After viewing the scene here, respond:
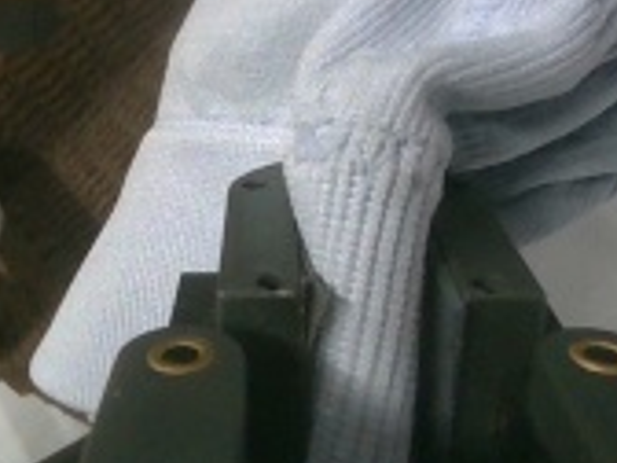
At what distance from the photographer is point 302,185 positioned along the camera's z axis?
0.291 feet

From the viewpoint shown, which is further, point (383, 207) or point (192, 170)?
point (192, 170)

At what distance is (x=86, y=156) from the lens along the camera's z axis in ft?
1.64

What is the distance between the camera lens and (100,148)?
1.646 feet

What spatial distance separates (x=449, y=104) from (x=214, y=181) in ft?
0.12

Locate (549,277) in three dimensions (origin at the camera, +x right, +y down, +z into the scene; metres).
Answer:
(0.091, 0.017, 0.309)

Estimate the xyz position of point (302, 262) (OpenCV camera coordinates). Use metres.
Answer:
(-0.001, 0.003, 0.084)

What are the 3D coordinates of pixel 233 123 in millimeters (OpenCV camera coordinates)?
(-11, -16, 117)

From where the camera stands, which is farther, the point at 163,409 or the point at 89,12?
the point at 89,12

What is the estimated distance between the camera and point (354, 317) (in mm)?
82

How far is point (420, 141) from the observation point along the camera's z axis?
0.284ft

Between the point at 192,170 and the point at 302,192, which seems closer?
the point at 302,192

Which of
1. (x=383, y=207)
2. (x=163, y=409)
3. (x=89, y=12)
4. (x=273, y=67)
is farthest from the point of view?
(x=89, y=12)

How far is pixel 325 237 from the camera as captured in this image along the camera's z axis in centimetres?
8.5

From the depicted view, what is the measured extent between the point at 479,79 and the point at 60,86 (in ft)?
1.41

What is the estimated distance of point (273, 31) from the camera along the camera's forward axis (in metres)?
0.11

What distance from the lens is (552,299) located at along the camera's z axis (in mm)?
305

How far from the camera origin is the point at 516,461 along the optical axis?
3.12 inches

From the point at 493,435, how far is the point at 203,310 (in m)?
0.03

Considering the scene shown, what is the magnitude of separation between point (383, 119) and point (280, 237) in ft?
0.06

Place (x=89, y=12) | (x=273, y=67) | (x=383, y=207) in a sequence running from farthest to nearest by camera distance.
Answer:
1. (x=89, y=12)
2. (x=273, y=67)
3. (x=383, y=207)

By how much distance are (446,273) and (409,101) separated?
0.063ft
